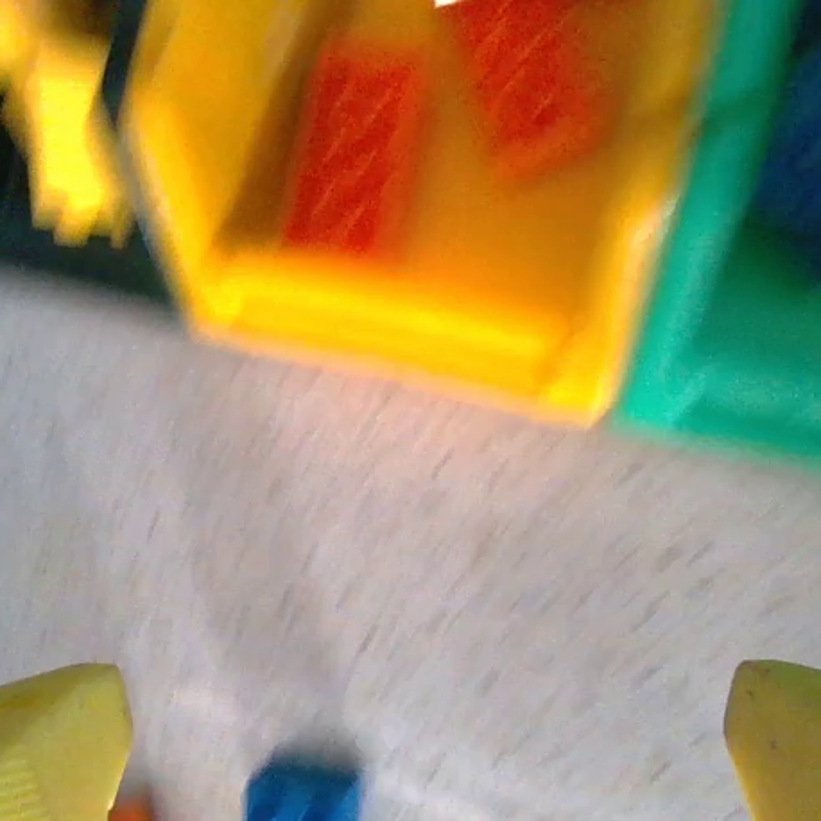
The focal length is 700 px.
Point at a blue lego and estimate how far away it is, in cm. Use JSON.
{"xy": [302, 816], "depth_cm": 20.9}
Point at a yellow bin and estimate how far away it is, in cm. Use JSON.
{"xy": [397, 330], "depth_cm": 18.2}
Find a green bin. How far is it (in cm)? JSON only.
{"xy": [771, 384], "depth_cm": 15.5}
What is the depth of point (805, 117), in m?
0.154
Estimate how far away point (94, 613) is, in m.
0.248
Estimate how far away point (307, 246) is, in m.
0.201
